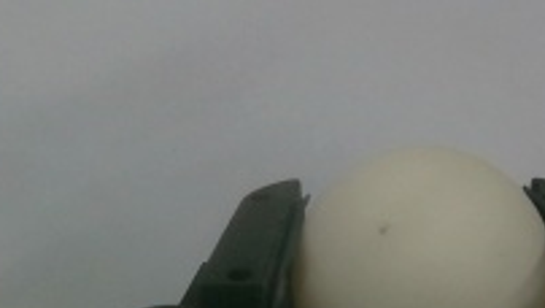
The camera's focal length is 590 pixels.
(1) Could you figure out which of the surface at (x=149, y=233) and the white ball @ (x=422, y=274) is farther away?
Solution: the surface at (x=149, y=233)
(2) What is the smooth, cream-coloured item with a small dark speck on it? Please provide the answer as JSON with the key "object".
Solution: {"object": "a rounded object resembling a ball or an egg"}
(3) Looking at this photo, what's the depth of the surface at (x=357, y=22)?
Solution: approximately 25.1cm
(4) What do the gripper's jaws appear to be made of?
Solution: They appear to be made of dark plastic, although the exact material cannot be confirmed from the photo.
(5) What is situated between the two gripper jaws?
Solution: A pale, rounded object is situated between the two gripper jaws.
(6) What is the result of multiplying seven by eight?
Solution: Fifty-six
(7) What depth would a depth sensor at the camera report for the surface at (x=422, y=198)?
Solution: approximately 7.1cm
